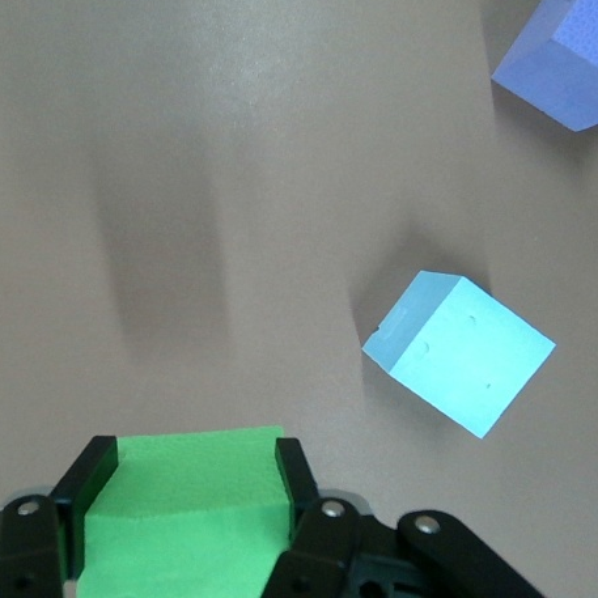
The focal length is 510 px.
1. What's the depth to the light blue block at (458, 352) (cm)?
Roughly 25.4 centimeters.
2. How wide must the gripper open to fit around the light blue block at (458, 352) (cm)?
8.0 centimeters
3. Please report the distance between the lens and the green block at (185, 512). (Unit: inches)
Maybe 5.0 inches.
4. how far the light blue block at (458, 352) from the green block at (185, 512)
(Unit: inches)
They're about 7.2 inches apart.
